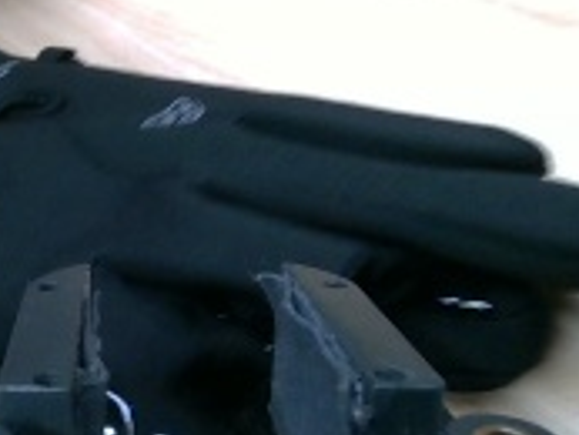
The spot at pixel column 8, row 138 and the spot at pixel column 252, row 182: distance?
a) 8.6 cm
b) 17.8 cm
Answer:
a
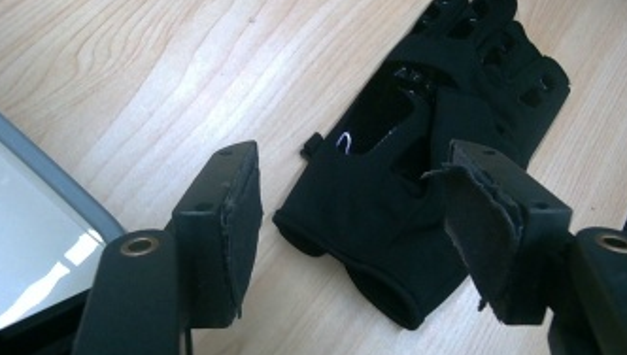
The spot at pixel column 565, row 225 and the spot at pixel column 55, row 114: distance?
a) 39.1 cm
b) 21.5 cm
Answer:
b
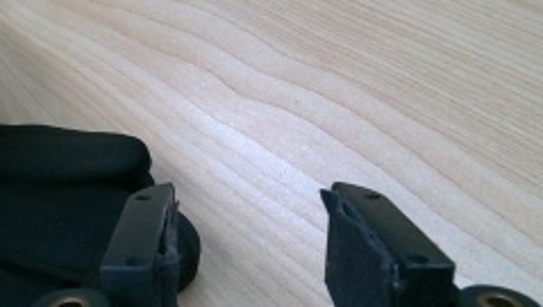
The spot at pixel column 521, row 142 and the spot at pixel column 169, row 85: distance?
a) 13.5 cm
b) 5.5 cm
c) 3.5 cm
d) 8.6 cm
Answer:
a
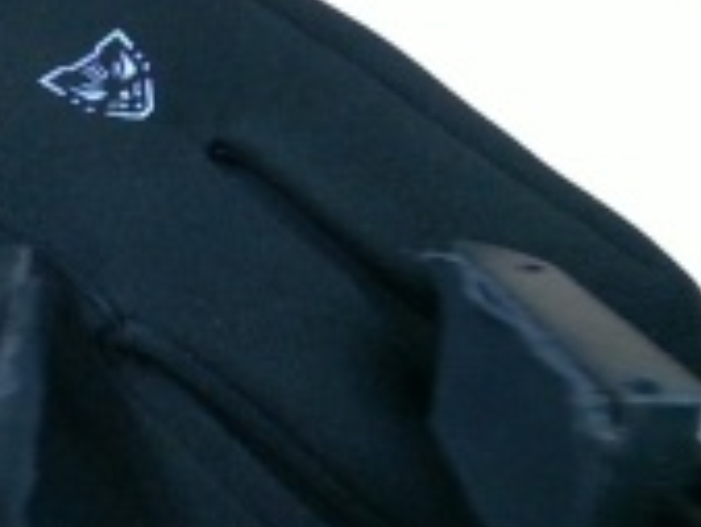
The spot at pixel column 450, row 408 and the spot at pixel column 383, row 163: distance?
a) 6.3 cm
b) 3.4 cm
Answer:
b
